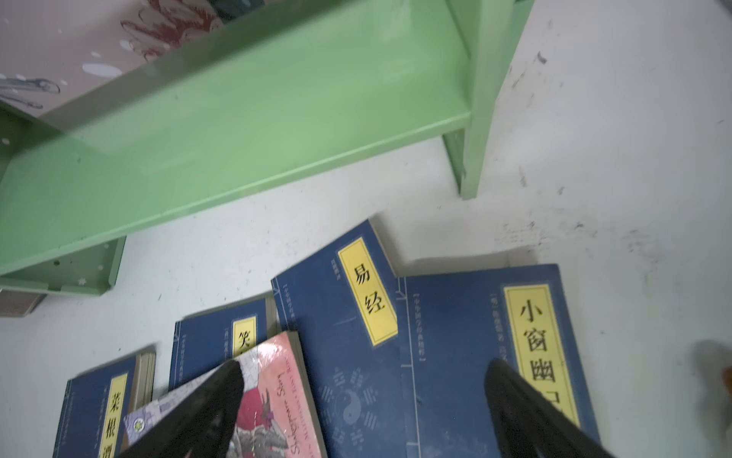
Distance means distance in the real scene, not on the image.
The Euclidean distance from the spot at (249, 255) to the spot at (414, 235) measures 203 mm.
Of the pair the spot at (134, 169) and the spot at (193, 350), the one farther out is the spot at (193, 350).
As far as I can tell, the spot at (606, 246) is 217 mm from the camera.
The depth at the spot at (473, 277) is 212 mm.
Looking through the camera, the spot at (249, 255) is about 318 mm away.
Relative to the camera, the spot at (100, 146) sits at a depth of 252 mm.
The straight-line distance between the spot at (606, 246) and the spot at (100, 146) is 474 mm.
The image puts the spot at (414, 235) at a depth of 267 mm.
